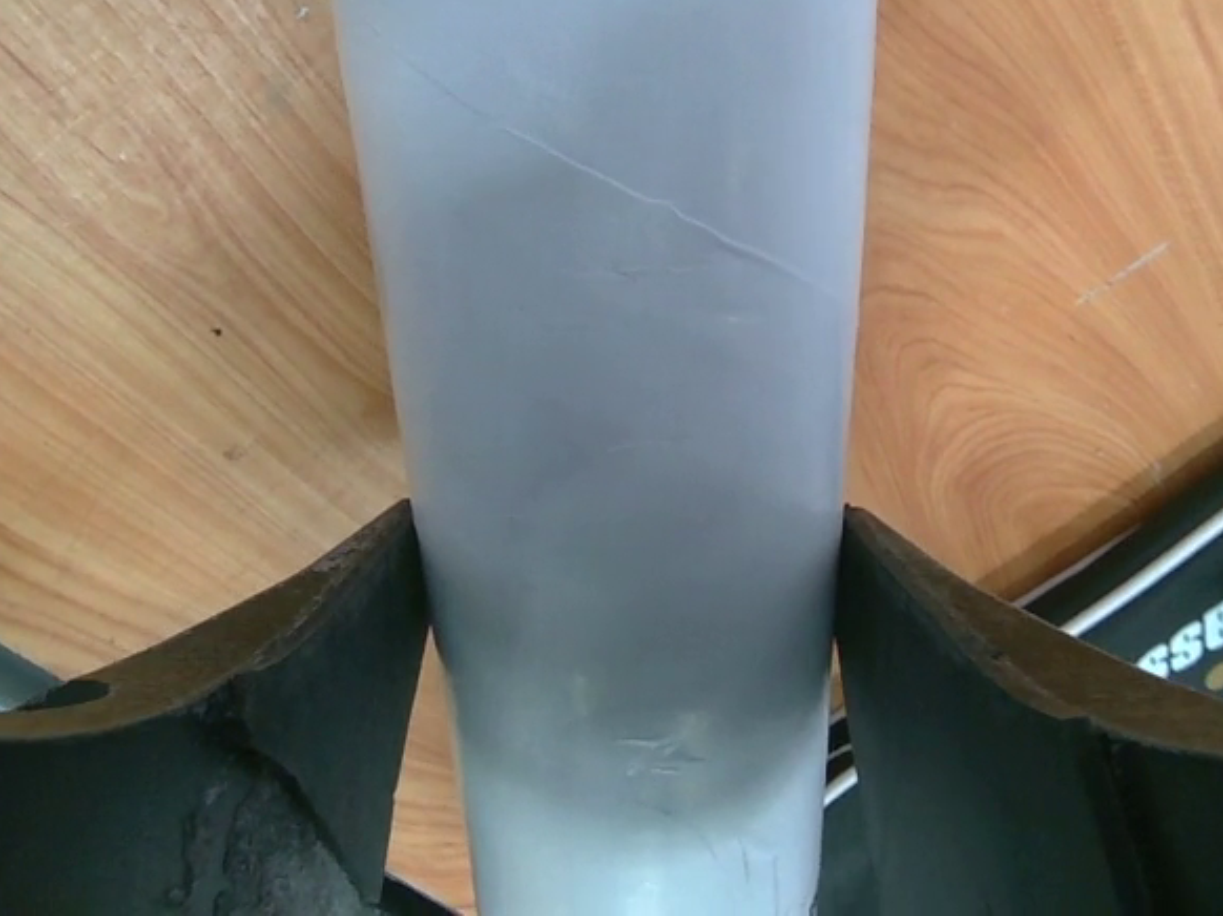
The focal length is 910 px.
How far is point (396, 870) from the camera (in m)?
0.212
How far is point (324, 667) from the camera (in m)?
0.094
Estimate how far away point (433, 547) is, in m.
0.124
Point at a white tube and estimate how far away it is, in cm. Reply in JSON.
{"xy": [608, 55], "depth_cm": 8.9}
